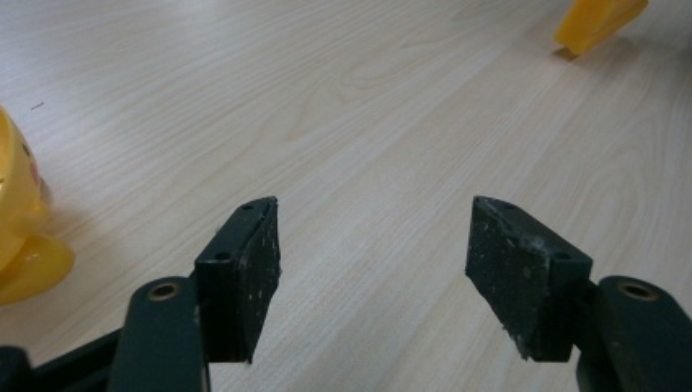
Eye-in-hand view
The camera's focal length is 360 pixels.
| the block near [598, 20] camera depth (centimetres) | 29.5 |
| camera-to-bowl near [20, 227] distance (centimetres) | 13.8 |
| the point at [128, 77] observed depth (centimetres) | 26.9 |
| front-most of the point at [307, 116], the point at [226, 324] | point at [226, 324] |
| true distance the point at [128, 77] to the point at [226, 324] (centimetres) | 27.1 |
